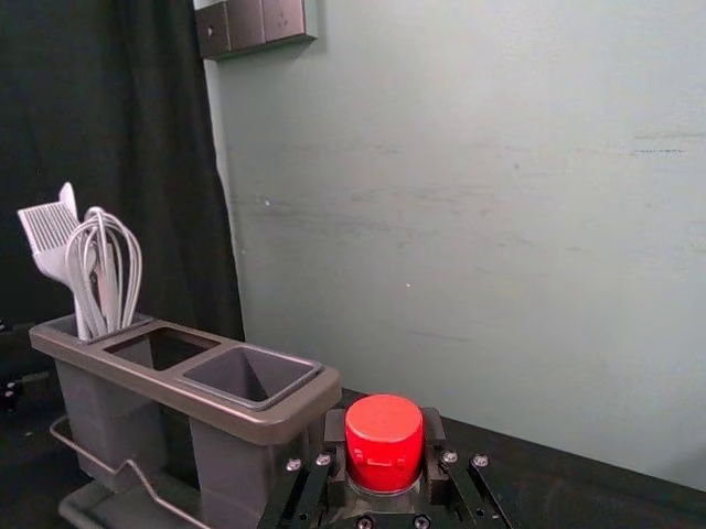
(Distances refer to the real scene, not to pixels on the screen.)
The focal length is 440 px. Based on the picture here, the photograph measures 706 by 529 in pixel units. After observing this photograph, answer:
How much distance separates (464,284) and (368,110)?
1.094 feet

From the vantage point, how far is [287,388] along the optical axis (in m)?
0.212

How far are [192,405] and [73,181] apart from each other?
0.737 meters

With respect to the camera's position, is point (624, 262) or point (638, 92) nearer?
point (638, 92)

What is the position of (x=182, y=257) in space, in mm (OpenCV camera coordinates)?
(-363, -18, 928)

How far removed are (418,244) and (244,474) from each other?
1.865ft

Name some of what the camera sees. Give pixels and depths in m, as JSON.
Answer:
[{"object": "utensil holder", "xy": [288, 423], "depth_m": 0.195}, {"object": "whisk", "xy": [111, 270], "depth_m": 0.319}, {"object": "red-capped bottle", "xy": [385, 444], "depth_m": 0.134}]

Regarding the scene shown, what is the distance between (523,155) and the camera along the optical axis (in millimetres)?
625

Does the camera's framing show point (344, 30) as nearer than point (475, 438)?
No

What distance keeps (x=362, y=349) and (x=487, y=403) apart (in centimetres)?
25.1

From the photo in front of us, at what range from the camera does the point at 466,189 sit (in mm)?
679

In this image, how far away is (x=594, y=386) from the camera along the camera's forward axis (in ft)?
2.133

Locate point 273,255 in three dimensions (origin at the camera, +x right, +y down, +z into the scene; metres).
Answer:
(-0.168, -0.023, 0.921)

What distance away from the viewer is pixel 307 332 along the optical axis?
3.030ft

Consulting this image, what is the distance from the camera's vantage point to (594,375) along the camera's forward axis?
2.120 feet

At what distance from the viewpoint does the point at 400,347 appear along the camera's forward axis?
81.2 cm

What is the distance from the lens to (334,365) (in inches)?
35.65

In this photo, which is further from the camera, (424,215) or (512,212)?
(424,215)
